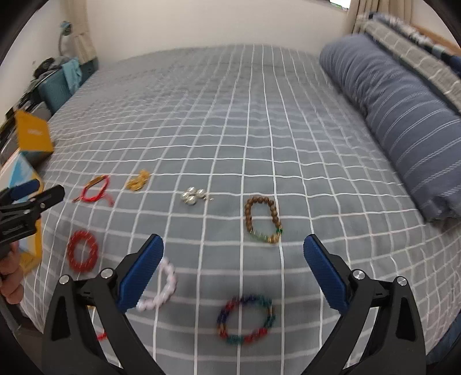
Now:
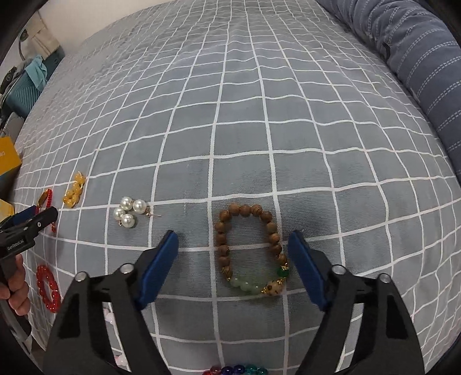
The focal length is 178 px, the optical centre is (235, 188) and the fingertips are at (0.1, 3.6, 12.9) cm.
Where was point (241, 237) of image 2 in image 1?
[257, 212]
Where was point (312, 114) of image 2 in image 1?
[299, 158]
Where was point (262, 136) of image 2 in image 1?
[270, 168]
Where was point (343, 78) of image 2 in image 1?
[324, 136]
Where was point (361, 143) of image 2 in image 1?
[326, 175]
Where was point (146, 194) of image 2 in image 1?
[204, 188]
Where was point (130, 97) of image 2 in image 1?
[182, 129]
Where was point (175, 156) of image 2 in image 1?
[222, 171]
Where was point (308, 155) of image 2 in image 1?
[294, 178]
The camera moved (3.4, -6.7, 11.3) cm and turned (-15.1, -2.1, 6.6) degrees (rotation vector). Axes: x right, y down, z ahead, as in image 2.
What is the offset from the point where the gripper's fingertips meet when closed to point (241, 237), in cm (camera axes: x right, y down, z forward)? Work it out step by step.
Match in image 1: (257, 212)
Lens distortion: small
With the camera's turn undone = (257, 212) rotated by (15.1, 2.1, -6.6) degrees = (264, 162)
Shift in y = 162 - 237 = -75 px
Pixels from centre = 162 - 188 = -26 px
Depth = (focal length * move down - pixels from centre * move ahead) / shift = (178 * (-6.7) - (-26) * 11.3) / (-75) = (-1192.6 - (-293.8)) / (-75) = -898.8 / (-75) = 12.0 cm
Right of the camera = (x - centre x) * depth / focal length = (241 - 235) * 12.0 / 178 = 0.4 cm
Down from the camera = (y - centre y) * depth / focal length = (237 - 188) * 12.0 / 178 = 3.3 cm
From the fingertips = (right, down, depth) - fingertips = (0.4, 3.3, 12.0) - (0.1, 3.6, 12.9) = (0.3, -0.3, -0.9) cm
Between the fingers? yes
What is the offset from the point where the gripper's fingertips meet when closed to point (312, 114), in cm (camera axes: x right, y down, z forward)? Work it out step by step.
Match in image 1: (299, 158)
Lens distortion: too large to triangulate
Depth ≈ 15.7 cm
Right of the camera ≈ 7.8 cm
Down from the camera ≈ -7.5 cm
From the fingertips = (right, down, depth) - fingertips = (7.8, -7.5, 15.7) - (0.1, 3.6, 12.9) = (7.7, -11.1, 2.8) cm
Between the fingers? no
